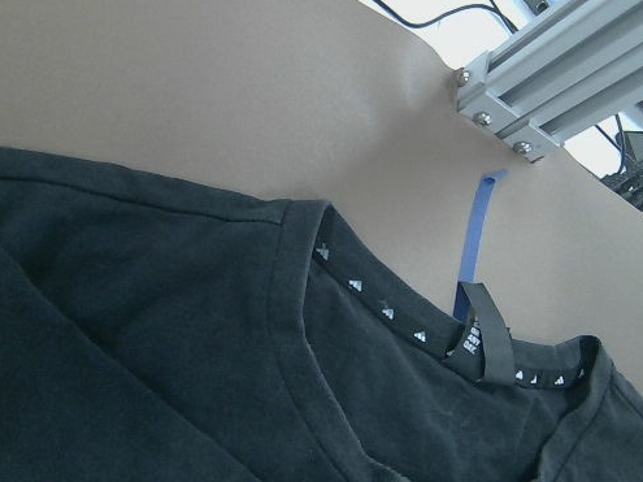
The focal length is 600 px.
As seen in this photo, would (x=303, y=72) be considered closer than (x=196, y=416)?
No

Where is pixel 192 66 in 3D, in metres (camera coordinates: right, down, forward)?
(-0.056, -0.076, 0.268)

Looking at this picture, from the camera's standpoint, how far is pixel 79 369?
202 millimetres

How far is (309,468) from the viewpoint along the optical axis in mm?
230

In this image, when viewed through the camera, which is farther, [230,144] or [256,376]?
[230,144]

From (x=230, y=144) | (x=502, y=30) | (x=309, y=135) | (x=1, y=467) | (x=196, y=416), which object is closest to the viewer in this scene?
(x=1, y=467)

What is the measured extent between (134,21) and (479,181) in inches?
7.62

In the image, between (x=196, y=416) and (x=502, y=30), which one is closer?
(x=196, y=416)

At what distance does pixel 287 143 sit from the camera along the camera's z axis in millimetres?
280

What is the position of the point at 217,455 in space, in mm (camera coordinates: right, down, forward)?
(-37, 76, 215)

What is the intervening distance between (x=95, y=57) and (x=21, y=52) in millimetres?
26

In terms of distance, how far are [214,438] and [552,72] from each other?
237mm

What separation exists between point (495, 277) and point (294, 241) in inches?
5.08

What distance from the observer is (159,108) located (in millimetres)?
253

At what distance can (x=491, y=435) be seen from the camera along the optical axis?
282mm

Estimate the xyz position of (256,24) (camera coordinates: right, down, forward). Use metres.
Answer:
(-0.031, -0.103, 0.293)

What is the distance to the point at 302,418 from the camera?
0.765 feet

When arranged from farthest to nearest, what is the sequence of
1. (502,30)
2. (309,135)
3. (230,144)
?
(502,30), (309,135), (230,144)

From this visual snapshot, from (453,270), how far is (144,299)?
0.16 m

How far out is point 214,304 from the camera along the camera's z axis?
0.23 meters

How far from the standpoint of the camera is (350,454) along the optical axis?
23.9 cm

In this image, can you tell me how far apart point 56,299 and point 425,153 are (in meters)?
0.20

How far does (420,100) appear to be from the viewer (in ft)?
1.09
